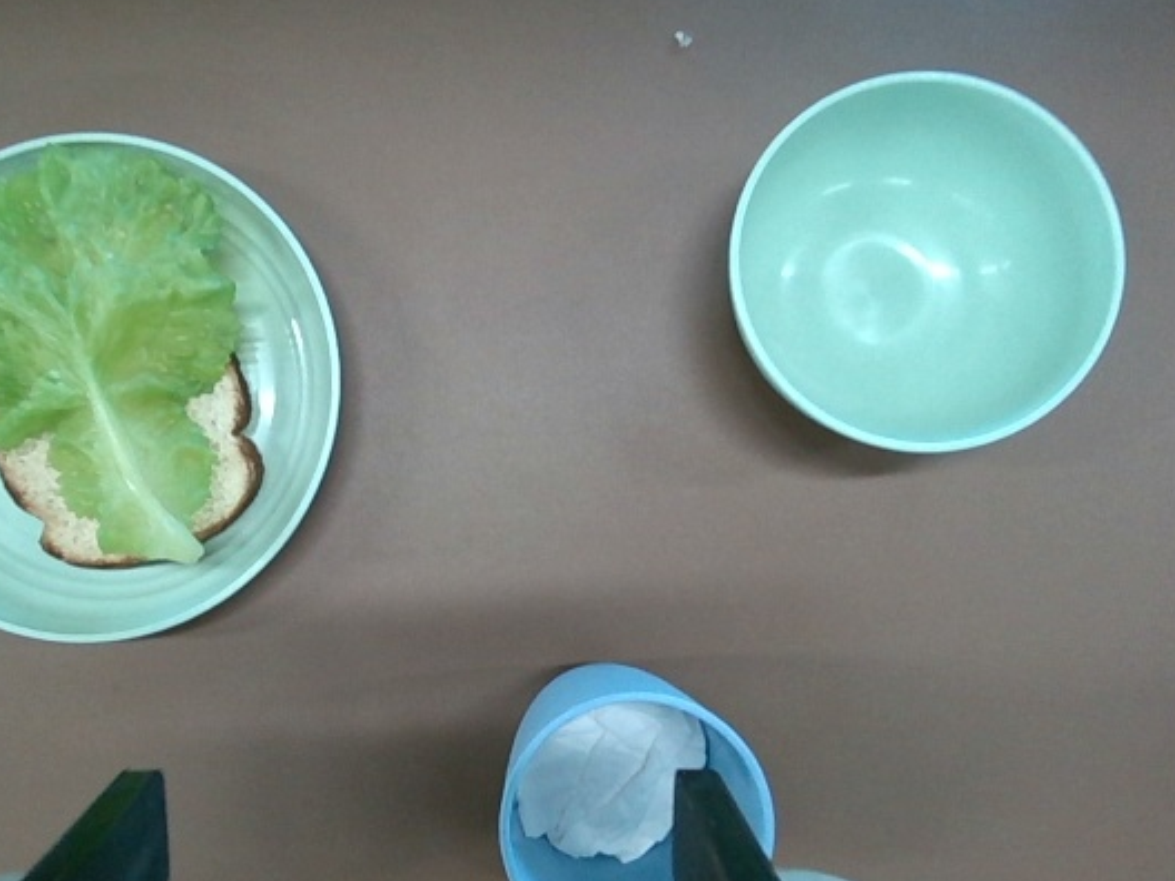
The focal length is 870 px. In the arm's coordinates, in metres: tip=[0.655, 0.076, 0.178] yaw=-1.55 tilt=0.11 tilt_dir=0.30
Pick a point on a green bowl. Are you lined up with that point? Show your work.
Green bowl: pixel (926, 230)
Where the gripper would land: (466, 621)
Offset right in the image ≈ 0.186 m
Offset up in the image ≈ 0.153 m
Image right, in the arm's axes = (cos(yaw), sin(yaw)) = (cos(-1.55), sin(-1.55)) = (0.021, -1.000)
Image up, in the arm's axes = (-sin(yaw), cos(yaw)) = (1.000, 0.021)
Move = offset right × image right + offset up × image up = 0.186 × (0.021, -1.000) + 0.153 × (1.000, 0.021) = (0.157, -0.183) m
Target = tip + move = (0.655, 0.076) + (0.157, -0.183) = (0.812, -0.107) m
Length of the move = √(0.157² + (-0.183)²) = 0.241 m
Lined up (within 0.02 m)? 0.241 ≥ 0.02, so no
